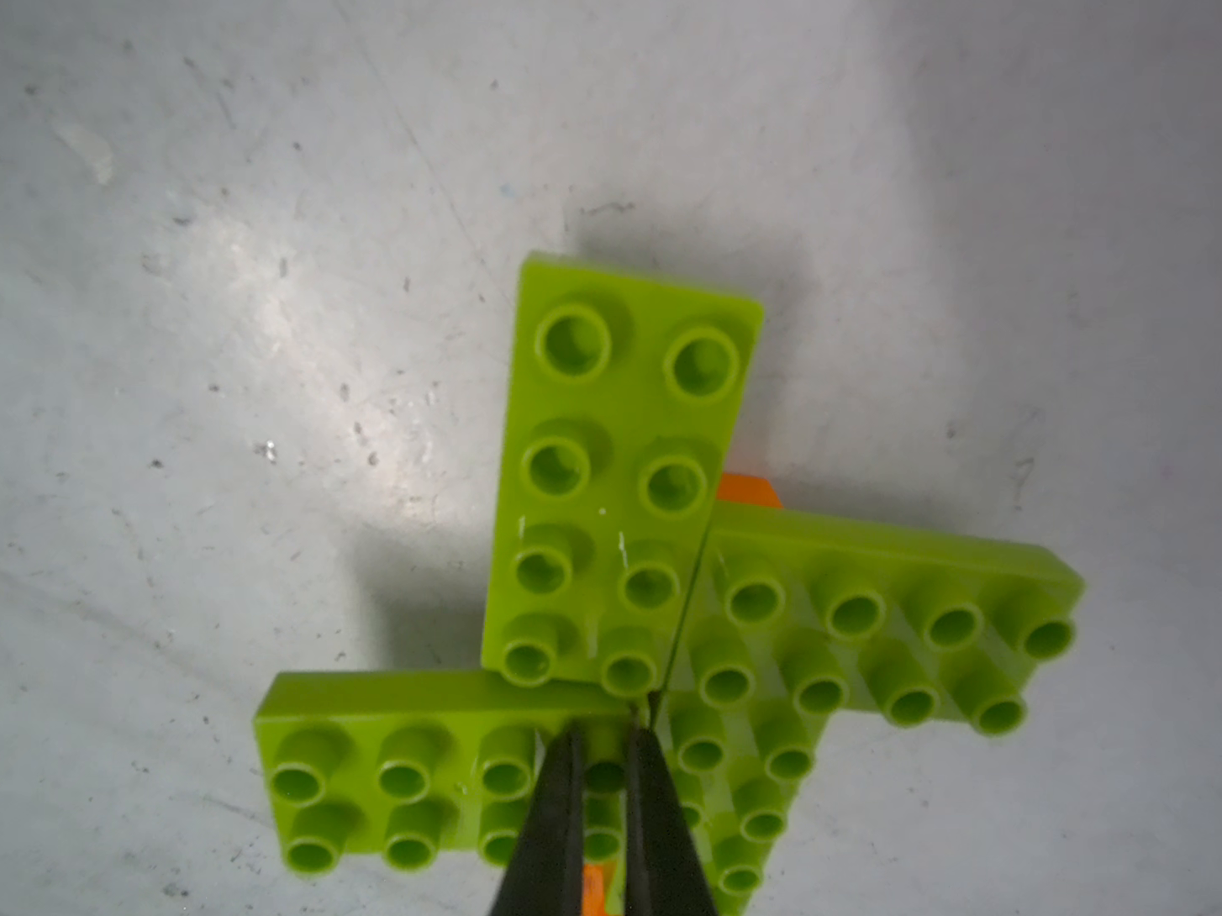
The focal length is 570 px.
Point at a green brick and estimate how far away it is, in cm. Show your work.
Pixel: (911, 625)
Edges: (865, 709), (892, 526)
Apparent span = √((892 − 865)² + (709 − 526)²) = 185 px
True span ≈ 3.2 cm
Distance from the camera = focal length × true span ÷ apparent span = 570 × 3.2 ÷ 185 = 9.9 cm
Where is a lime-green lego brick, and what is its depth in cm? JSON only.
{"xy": [401, 758], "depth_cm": 8.9}
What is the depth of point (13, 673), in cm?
11.8
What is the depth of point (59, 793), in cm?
13.3
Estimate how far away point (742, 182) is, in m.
0.086
